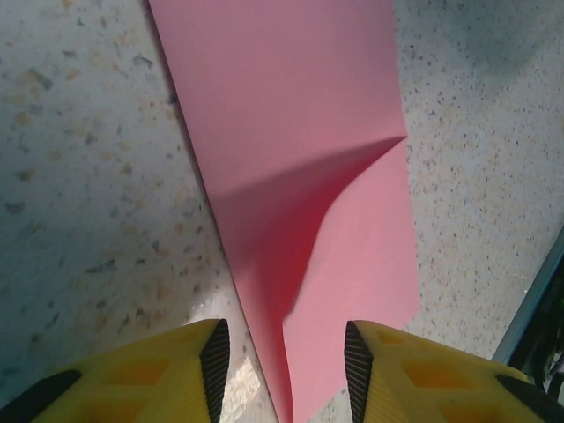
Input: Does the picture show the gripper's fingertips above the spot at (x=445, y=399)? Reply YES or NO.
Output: YES
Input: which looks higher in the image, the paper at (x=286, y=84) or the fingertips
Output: the paper at (x=286, y=84)
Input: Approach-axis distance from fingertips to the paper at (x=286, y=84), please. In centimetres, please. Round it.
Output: about 5 centimetres
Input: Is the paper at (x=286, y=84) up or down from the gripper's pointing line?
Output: up
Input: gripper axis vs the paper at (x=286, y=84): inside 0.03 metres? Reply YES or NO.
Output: NO
